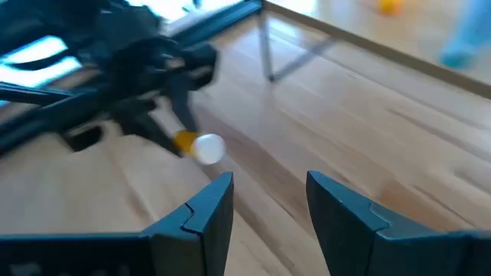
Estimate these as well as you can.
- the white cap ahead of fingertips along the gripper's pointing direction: 11.2 cm.
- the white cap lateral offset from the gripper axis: Left: 4.8 cm.
